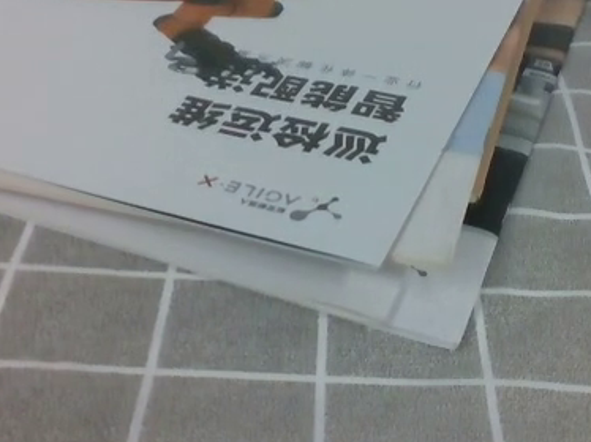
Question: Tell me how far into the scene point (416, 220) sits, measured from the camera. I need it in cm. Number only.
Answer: 29.3

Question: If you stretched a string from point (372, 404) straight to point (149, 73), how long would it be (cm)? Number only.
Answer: 16.1

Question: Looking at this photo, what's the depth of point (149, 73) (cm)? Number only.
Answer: 35.8

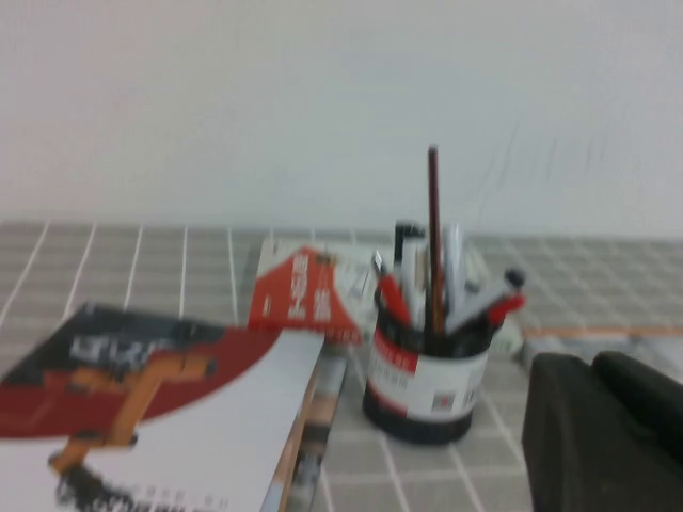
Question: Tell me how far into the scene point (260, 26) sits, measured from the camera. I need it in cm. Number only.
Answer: 63.1

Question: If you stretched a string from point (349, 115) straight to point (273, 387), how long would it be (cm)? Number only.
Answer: 34.5

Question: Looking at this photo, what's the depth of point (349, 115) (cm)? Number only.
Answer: 69.3

